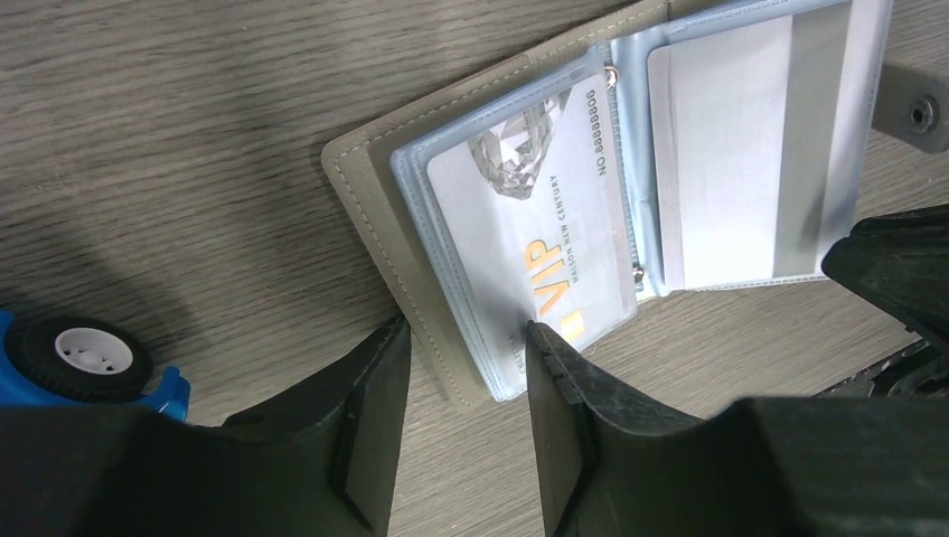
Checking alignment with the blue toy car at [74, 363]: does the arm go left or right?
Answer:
Left.
